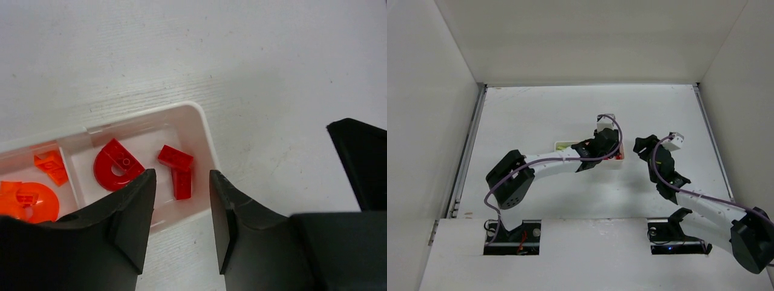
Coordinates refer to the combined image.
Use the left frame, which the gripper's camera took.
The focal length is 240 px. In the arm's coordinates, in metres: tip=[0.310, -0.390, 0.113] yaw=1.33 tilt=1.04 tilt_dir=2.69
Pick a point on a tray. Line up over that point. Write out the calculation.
Tray: at (206, 136)
Where the gripper would land: (155, 175)
Error right in the image ≈ 0.033 m
Error up in the image ≈ 0.034 m
Image right, in the arm's axes = (cos(yaw), sin(yaw)) = (cos(1.33), sin(1.33)) = (0.238, 0.971)
Image up, in the arm's axes = (-sin(yaw), cos(yaw)) = (-0.971, 0.238)
Move = error right × image right + error up × image up = 0.033 × (0.238, 0.971) + 0.034 × (-0.971, 0.238) = (-0.025, 0.040) m
Target = tip + move = (0.310, -0.390) + (-0.025, 0.040) = (0.285, -0.350) m
Distance to move = √((-0.025)² + 0.040²) = 0.047 m
Already lined up (within 0.02 m)? 0.047 ≥ 0.02, so no
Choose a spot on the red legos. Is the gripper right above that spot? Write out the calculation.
Red legos: at (175, 158)
Where the gripper would land: (155, 175)
Error right in the image ≈ 0.015 m
Error up in the image ≈ 0.017 m
Image right, in the arm's axes = (cos(yaw), sin(yaw)) = (cos(1.33), sin(1.33)) = (0.238, 0.971)
Image up, in the arm's axes = (-sin(yaw), cos(yaw)) = (-0.971, 0.238)
Move = error right × image right + error up × image up = 0.015 × (0.238, 0.971) + 0.017 × (-0.971, 0.238) = (-0.013, 0.019) m
Target = tip + move = (0.310, -0.390) + (-0.013, 0.019) = (0.297, -0.371) m
Distance to move = √((-0.013)² + 0.019²) = 0.023 m
Lined up (within 0.02 m)? 0.023 ≥ 0.02, so no
